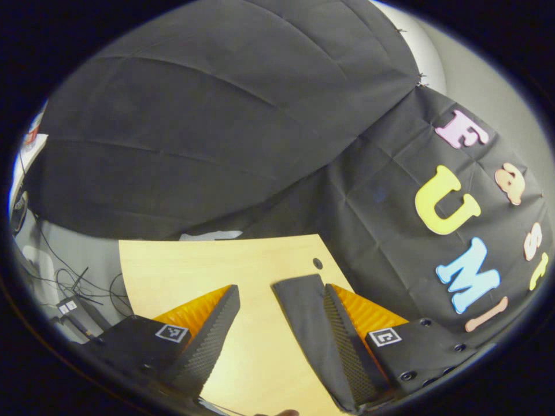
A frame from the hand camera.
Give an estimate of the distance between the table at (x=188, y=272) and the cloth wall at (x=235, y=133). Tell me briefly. About 0.617 m apart.
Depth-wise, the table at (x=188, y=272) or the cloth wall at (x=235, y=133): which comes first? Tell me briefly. The closer one is the table.
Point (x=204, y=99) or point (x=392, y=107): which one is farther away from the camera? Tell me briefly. Point (x=392, y=107), it's more distant.
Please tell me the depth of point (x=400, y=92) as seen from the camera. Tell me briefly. The depth is 0.752 m.
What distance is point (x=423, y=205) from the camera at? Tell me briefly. 0.662 m or so.
